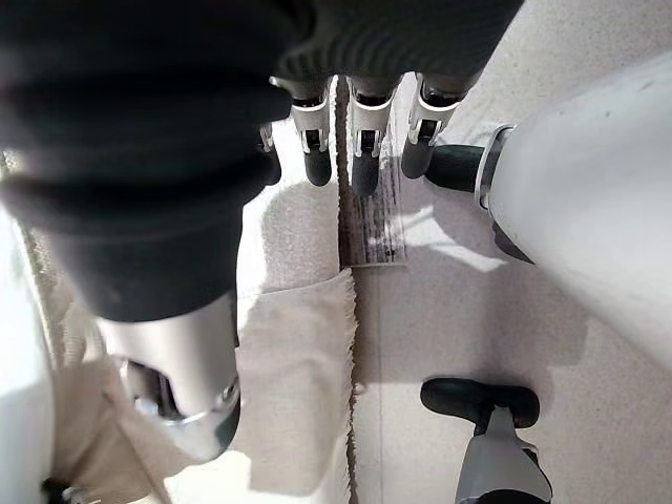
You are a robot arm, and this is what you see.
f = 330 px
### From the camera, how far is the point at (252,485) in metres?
I'd say 0.467 meters.

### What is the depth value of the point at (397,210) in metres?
About 0.619 meters from the camera.

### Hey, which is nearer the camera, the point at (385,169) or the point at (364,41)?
I'd say the point at (364,41).

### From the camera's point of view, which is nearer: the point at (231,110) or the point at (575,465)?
The nearer one is the point at (231,110).

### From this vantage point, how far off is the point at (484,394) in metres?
It's about 0.614 meters away.

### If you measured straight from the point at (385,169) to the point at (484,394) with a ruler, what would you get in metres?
I get 0.451 meters.

